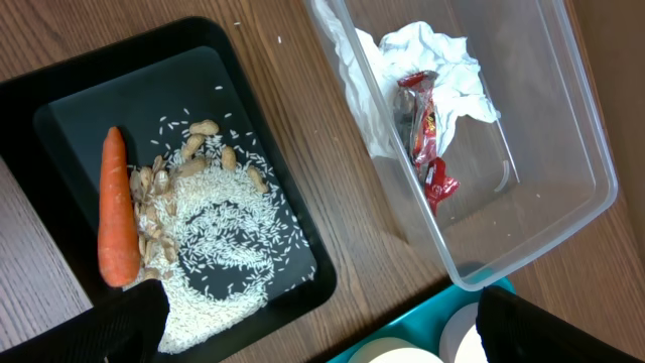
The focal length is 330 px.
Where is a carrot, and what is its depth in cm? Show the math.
Location: (119, 257)
Opposite edges: (118, 132), (118, 286)
Size in pixels = 286 − 132 = 154 px
Physical size ≈ 13.1 cm
Depth = focal length × physical size ÷ size in pixels = 330 × 13.1 ÷ 154 = 28.1 cm
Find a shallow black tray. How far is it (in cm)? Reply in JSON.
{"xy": [61, 196], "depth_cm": 27.6}
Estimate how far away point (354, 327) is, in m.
0.354
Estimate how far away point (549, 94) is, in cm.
31.4
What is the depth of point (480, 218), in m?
0.385
